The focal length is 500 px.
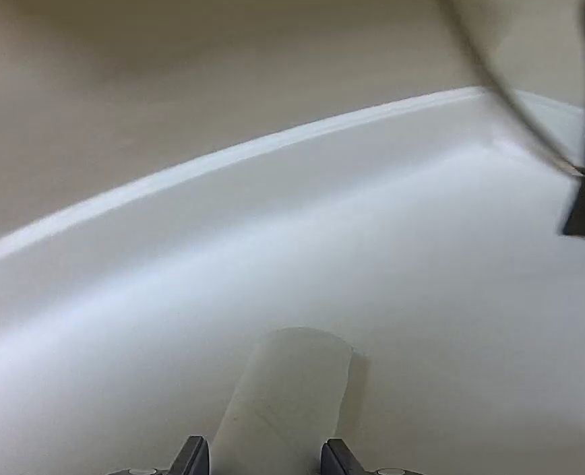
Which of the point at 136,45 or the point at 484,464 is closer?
the point at 484,464

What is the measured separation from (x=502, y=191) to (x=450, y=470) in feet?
0.822

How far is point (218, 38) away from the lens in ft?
1.018

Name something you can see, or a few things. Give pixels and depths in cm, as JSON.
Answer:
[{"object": "pale cardboard tube", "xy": [279, 422], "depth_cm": 13.7}]

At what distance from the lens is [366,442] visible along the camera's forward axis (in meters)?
0.186

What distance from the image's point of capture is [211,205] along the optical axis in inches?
13.36

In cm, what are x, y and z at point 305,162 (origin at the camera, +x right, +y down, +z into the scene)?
(1.0, -5.5, 36.7)

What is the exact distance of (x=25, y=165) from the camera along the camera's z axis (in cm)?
27.5

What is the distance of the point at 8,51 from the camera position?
244 mm

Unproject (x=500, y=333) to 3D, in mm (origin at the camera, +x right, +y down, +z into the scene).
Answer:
(103, 44, 232)

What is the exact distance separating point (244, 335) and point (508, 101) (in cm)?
30.5

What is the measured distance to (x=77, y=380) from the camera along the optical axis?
229 mm

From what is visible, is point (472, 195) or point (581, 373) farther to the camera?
point (472, 195)

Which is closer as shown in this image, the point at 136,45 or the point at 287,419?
the point at 287,419

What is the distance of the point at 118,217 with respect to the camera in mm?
308

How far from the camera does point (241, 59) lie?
1.066ft

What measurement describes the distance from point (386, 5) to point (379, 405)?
304 millimetres

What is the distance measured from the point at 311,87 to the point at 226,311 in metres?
0.184
